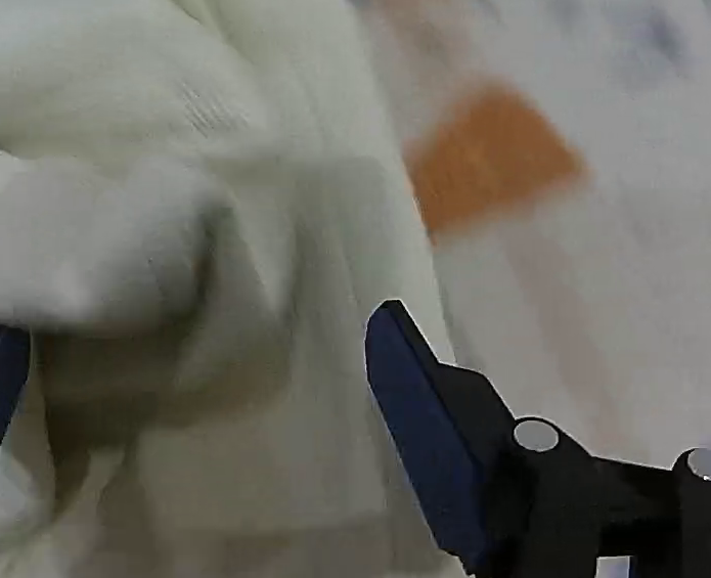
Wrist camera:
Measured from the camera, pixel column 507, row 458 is 8 cm away.
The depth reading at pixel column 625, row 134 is 16 cm.
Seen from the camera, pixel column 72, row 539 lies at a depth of 18 cm.
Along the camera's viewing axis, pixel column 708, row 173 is 15 cm out.
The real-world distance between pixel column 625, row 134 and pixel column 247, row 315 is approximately 11 cm.
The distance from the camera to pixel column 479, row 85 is 16 cm.
